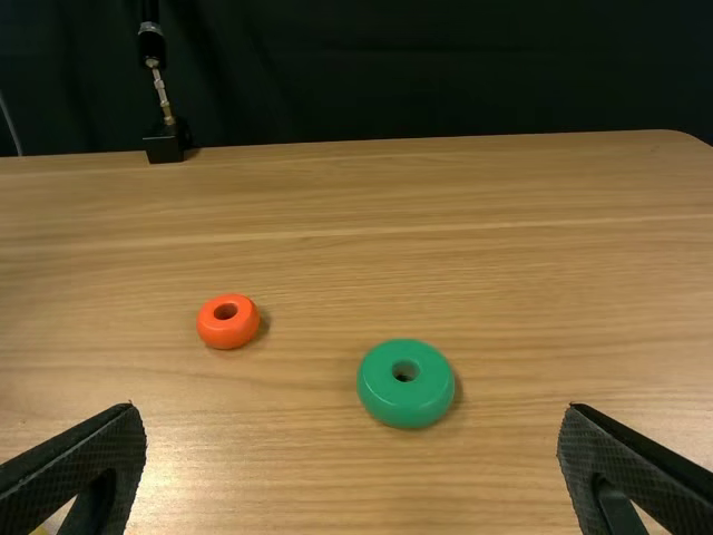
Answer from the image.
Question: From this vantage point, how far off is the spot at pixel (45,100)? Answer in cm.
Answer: 67.5 cm

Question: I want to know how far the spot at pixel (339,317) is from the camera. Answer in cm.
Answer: 32.5 cm

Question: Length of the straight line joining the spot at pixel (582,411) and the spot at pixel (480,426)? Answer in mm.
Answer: 177 mm

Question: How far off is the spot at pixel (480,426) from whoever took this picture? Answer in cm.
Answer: 24.9 cm

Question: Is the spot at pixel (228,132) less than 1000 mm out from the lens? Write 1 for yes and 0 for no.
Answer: 1

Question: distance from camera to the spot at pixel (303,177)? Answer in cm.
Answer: 51.4 cm

